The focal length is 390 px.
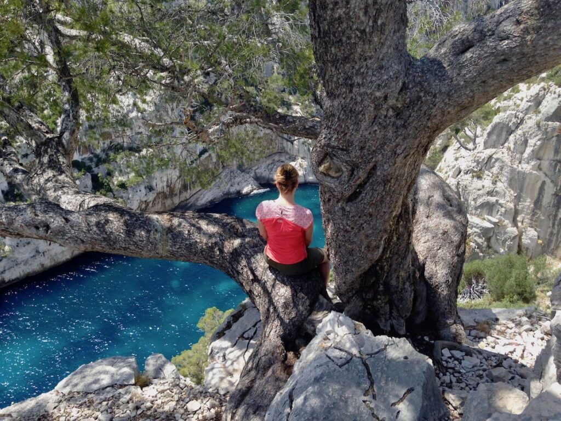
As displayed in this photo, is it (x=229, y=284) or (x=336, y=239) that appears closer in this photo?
(x=336, y=239)

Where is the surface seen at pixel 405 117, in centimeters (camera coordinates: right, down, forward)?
(74, -55, 231)

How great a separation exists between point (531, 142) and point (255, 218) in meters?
15.2

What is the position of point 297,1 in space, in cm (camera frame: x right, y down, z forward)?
(23, -275, 513)

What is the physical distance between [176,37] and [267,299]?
3.19m

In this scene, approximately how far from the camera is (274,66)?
543cm

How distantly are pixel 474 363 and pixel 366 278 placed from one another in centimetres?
115

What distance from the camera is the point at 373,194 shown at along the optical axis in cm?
263

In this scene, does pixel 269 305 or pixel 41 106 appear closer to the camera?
pixel 269 305

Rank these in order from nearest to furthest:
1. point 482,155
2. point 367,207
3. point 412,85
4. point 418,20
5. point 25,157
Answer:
point 412,85
point 367,207
point 418,20
point 25,157
point 482,155

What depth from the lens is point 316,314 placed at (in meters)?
3.26

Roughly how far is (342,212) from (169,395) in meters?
2.23

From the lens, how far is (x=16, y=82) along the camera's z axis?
4.76m

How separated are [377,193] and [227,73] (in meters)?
2.72

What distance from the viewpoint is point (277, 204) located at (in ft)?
10.2

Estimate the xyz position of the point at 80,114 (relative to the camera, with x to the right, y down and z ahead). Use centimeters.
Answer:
(-269, -129, 526)

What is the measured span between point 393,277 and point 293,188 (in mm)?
1223

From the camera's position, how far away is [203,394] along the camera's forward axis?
136 inches

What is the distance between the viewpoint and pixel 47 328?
14.4 meters

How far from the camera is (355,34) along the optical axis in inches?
85.2

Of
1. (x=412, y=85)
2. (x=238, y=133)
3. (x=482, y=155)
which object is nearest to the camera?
(x=412, y=85)

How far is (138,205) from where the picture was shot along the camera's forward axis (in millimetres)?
22656
